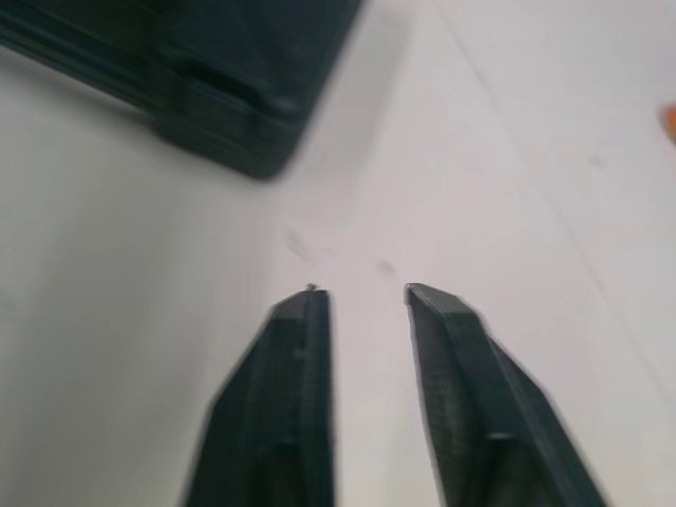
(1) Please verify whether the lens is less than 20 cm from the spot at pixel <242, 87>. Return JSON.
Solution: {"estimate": true}
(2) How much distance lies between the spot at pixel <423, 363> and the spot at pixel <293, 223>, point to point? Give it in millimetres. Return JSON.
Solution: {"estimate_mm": 132}
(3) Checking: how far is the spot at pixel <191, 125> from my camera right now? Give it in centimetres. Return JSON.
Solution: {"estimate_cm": 18.2}
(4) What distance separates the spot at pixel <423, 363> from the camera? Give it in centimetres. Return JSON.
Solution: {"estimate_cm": 8.4}
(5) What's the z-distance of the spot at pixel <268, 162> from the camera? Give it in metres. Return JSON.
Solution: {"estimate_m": 0.191}
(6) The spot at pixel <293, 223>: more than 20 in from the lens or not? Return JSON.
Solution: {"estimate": false}
